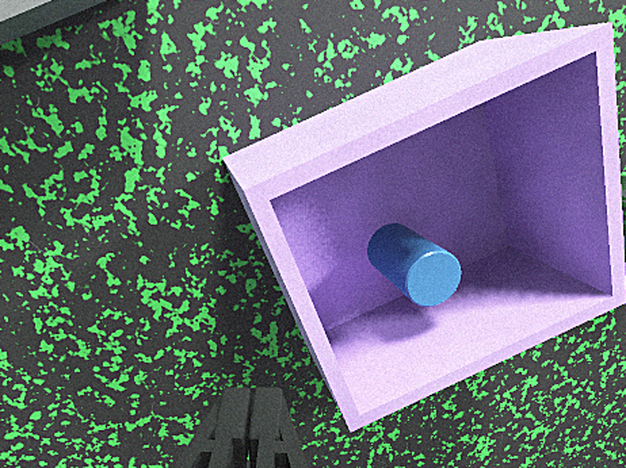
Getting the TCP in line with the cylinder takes 48 mm to the right and 11 mm up.
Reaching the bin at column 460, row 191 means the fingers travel 74 mm to the right, 23 mm up and 100 mm forward.
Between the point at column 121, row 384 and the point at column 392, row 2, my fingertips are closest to the point at column 121, row 384.
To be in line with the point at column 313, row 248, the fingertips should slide 17 mm to the right.
